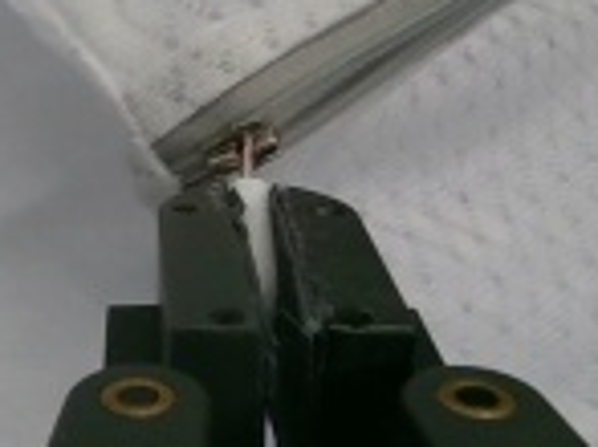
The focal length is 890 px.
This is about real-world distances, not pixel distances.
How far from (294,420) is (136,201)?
0.261 ft

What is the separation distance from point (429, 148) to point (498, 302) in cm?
2.6

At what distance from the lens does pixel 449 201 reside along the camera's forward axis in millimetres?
143

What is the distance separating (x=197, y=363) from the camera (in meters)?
0.078

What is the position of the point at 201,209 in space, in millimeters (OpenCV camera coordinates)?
(-12, -2, 103)

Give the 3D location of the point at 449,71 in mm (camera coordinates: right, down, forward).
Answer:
(24, -25, 149)

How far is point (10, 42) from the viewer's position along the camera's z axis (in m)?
0.160

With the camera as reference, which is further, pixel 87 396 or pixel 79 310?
pixel 79 310

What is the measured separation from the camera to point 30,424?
0.412ft

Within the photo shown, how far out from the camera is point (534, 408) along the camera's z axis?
73 mm

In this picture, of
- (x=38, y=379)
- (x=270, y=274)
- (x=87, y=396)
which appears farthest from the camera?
(x=38, y=379)

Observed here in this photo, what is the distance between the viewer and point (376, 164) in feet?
0.452

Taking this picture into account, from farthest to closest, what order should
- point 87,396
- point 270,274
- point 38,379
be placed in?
point 38,379 → point 270,274 → point 87,396

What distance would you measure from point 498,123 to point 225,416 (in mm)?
92

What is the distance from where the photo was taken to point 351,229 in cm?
9.7

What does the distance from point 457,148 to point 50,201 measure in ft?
0.220

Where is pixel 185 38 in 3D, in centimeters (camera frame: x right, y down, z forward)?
(-1.7, -2.7, 13.1)

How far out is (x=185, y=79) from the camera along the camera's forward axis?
12.6 cm

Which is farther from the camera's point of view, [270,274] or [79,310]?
[79,310]

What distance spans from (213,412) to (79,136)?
0.294ft

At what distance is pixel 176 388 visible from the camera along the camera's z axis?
73 mm

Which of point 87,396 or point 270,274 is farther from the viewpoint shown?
point 270,274
